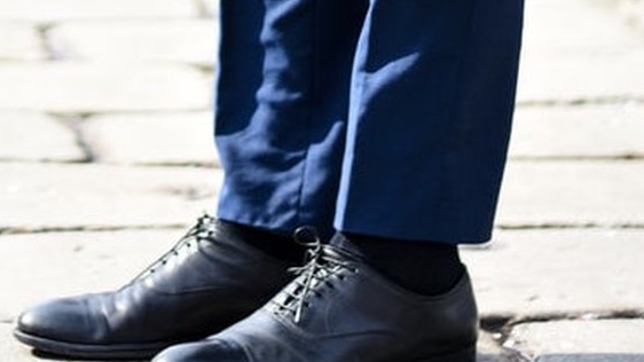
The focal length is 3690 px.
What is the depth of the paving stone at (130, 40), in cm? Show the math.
Edges: (47, 42), (216, 42)
Physical span ≈ 27.8 cm
Span in the image = 216 − 47 = 169 px
Distance from the camera = focal length × physical span ÷ span in the image = 3690 × 27.8 ÷ 169 = 607.0 cm
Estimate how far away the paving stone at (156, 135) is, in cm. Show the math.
Edges: (82, 138), (213, 138)
Physical span ≈ 18.2 cm
Span in the image = 213 − 82 = 131 px
Distance from the camera = focal length × physical span ÷ span in the image = 3690 × 18.2 ÷ 131 = 512.7 cm
